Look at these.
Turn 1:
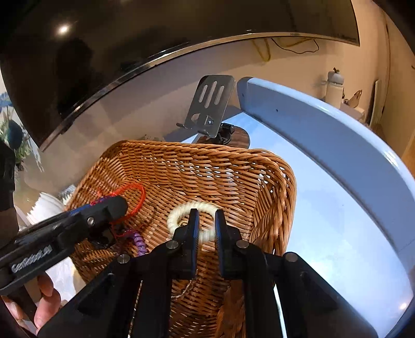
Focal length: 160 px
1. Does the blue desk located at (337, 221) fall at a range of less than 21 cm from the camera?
Yes
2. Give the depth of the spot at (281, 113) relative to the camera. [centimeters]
21.8 cm
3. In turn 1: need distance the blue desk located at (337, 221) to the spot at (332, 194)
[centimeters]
3.7 cm
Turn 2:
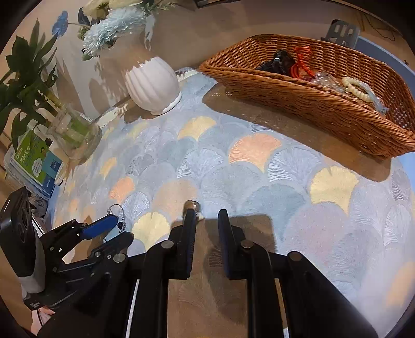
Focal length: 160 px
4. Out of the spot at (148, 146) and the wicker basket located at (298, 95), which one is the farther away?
The spot at (148, 146)
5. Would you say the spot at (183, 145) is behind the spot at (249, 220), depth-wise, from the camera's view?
Yes
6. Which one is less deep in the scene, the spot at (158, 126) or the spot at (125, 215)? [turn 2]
The spot at (125, 215)
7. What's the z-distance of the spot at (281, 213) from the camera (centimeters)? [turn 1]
9.6 cm
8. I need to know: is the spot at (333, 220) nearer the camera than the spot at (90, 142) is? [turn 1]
Yes
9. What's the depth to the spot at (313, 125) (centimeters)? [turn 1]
16.8 cm
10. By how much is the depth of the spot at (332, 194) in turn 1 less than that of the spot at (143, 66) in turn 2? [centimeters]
5.0 cm
